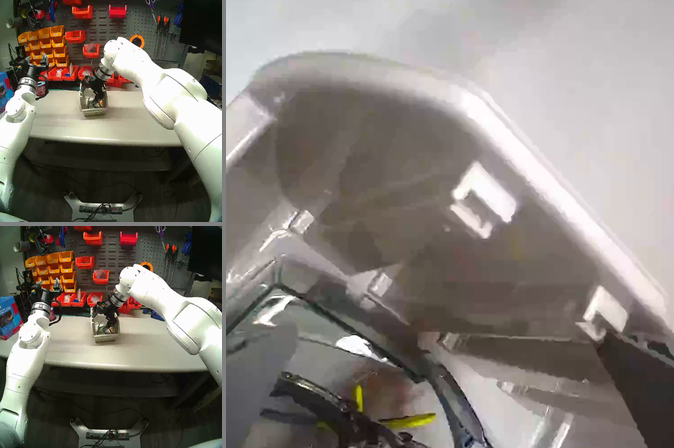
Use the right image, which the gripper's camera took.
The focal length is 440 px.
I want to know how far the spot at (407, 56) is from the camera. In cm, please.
21.4 cm from the camera.
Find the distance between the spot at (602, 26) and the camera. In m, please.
The depth is 0.292 m.
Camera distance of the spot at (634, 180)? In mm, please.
The depth is 296 mm.
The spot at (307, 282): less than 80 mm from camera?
No
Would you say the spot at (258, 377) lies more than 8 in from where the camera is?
No
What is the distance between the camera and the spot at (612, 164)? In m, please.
Its depth is about 0.285 m.
